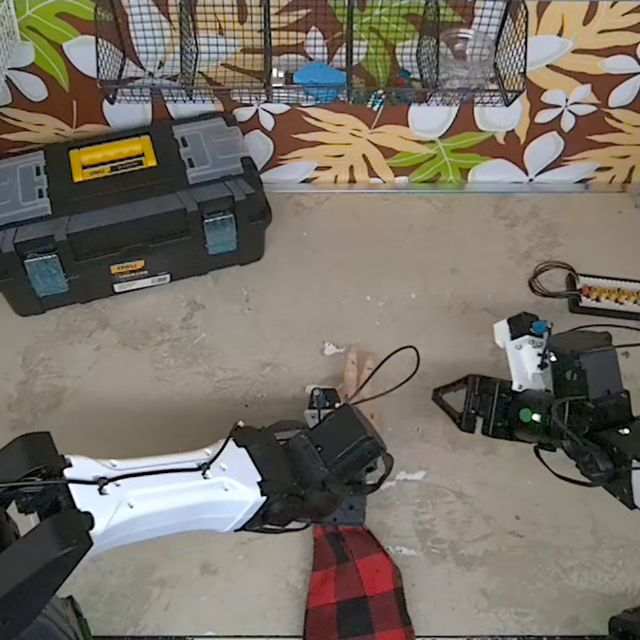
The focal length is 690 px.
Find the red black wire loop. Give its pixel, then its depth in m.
(572, 289), 1.082 m
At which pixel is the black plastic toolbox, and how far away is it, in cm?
(121, 211), 97.0 cm
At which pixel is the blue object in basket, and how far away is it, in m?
(323, 83), 0.954 m
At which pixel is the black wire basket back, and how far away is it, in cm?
(237, 24), 99.9 cm
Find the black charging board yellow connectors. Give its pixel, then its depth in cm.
(599, 295), 106.6 cm
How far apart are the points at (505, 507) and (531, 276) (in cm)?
37.6
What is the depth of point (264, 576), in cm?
83.2
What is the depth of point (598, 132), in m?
1.172
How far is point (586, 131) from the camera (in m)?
1.168
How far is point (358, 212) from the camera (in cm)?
120.1
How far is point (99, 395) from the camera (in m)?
0.986
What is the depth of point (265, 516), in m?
0.610
